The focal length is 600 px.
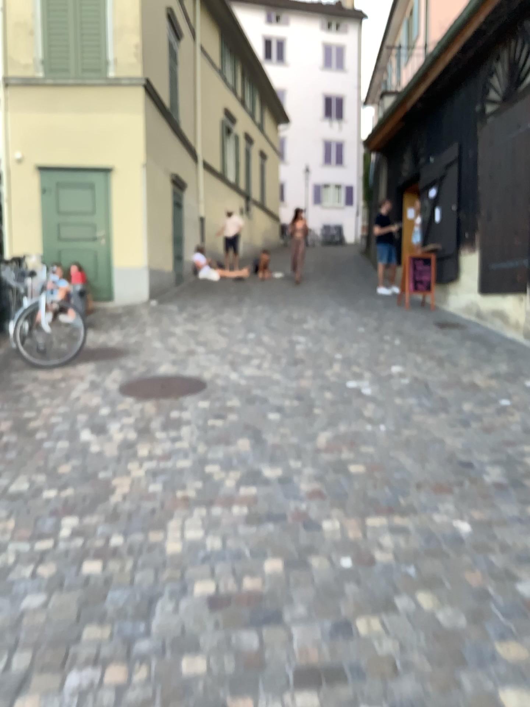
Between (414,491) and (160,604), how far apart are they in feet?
4.98

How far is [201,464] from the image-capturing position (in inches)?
137

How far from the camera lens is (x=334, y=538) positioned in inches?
103

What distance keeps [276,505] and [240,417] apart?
1.48 meters

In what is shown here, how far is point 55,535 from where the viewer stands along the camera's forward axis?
2660mm

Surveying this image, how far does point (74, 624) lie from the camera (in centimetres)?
206

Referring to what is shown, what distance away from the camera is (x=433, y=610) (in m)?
2.14

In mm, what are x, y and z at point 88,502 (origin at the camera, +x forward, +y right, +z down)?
(2977, -875, 781)

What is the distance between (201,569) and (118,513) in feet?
2.16

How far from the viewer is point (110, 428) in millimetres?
4102

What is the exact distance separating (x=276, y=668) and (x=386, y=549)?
2.79 feet

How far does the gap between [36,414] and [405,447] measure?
104 inches

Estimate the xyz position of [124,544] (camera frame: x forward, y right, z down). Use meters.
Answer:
(2.58, -0.60, 0.86)

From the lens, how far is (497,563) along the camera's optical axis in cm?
244

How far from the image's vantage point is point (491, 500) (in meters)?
3.02

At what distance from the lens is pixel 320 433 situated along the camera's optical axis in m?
4.02

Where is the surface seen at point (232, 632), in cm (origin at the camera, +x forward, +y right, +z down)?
(201, -11, 96)
